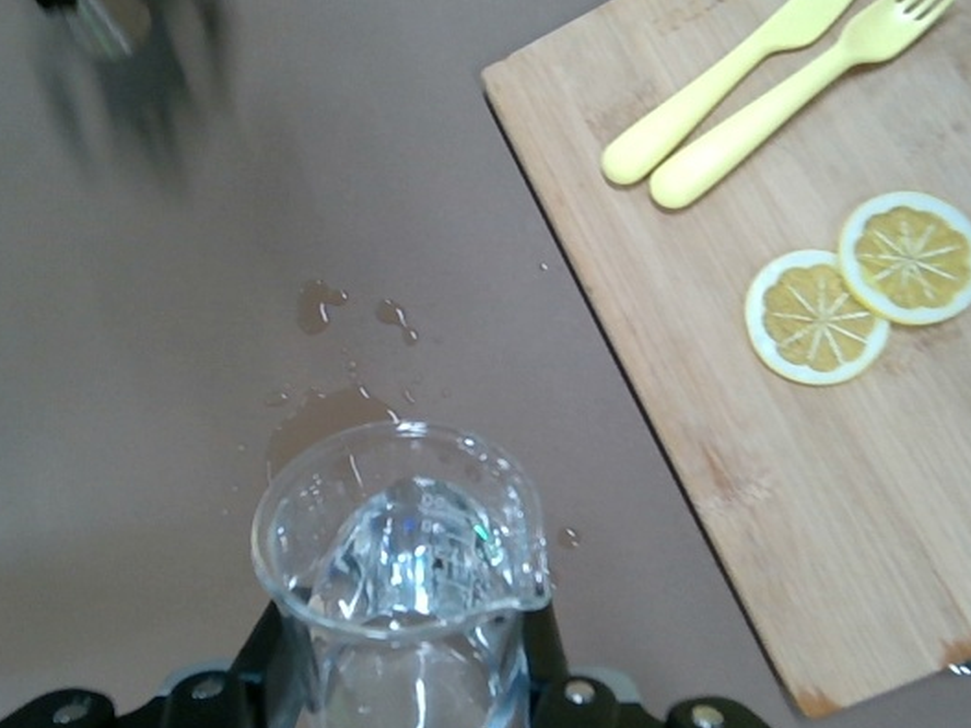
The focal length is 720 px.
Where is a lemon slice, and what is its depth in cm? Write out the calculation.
Position in the image: (813, 332)
Edges: (766, 268), (854, 377)
Apparent size = √((854 - 766)² + (377 - 268)²) = 140 px
Actual size ≈ 5.9 cm
Depth = focal length × actual size / apparent size = 720 × 5.9 / 140 = 30.3 cm
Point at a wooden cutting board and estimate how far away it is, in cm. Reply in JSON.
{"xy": [870, 507], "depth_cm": 29.2}
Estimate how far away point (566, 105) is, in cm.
34.3
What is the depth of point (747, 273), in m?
0.314
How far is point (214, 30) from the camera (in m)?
0.413
